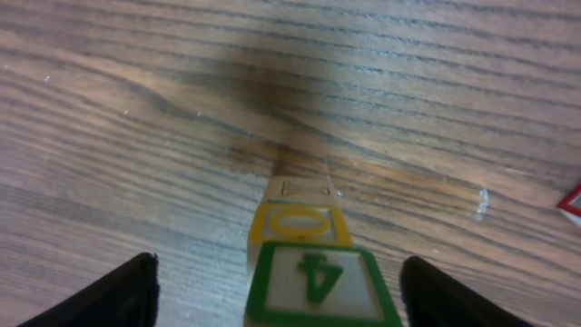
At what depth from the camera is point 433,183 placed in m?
0.136

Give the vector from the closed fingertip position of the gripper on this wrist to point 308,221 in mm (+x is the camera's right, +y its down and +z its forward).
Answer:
(7, -16, 1)

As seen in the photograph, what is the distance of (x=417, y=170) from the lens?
13.5 centimetres

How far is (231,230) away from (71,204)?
8.3 centimetres

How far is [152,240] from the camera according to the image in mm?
150

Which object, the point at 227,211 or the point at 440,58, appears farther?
the point at 227,211

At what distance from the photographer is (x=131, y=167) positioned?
0.141 m

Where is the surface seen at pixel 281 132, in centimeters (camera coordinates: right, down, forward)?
(-0.3, -1.4, 13.4)

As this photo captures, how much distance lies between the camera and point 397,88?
12.7 centimetres

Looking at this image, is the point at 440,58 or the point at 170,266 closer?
the point at 440,58

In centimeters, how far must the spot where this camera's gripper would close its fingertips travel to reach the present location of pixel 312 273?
2.6

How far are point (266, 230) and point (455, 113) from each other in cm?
9.8

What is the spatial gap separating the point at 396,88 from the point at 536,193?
0.083 m

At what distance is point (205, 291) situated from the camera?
156 mm

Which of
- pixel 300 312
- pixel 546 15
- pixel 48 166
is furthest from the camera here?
pixel 48 166

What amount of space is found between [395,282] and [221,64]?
135mm

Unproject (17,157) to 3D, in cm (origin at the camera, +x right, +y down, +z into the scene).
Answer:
(-13.2, -0.2, 14.3)

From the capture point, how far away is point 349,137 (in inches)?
5.24

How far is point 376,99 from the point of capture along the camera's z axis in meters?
0.128

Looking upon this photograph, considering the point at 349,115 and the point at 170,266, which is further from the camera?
the point at 170,266

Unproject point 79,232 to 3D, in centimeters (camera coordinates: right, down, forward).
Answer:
(-10.8, 3.6, 15.1)

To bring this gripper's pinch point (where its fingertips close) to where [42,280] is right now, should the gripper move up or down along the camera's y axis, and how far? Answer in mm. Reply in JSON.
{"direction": "down", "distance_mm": 30}

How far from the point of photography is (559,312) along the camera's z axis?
0.490ft

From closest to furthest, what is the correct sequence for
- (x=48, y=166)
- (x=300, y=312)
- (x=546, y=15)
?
(x=300, y=312), (x=546, y=15), (x=48, y=166)

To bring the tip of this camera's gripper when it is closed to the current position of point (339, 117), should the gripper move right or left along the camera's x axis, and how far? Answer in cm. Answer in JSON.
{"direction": "right", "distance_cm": 2.3}

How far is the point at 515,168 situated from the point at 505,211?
0.021m

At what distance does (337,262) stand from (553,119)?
124 mm
